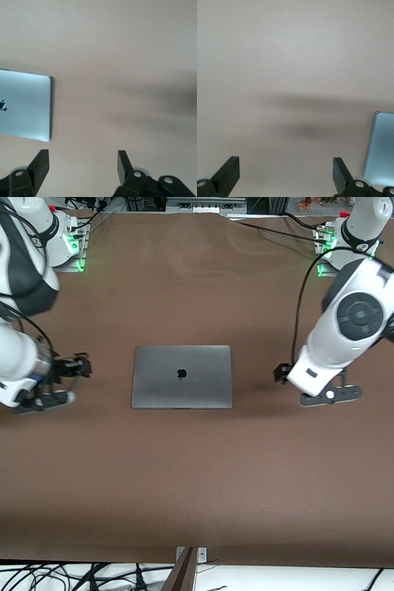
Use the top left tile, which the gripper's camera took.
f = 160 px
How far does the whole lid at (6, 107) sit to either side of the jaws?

25.6 cm left

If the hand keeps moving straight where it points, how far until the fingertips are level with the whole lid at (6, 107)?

about 32.1 cm

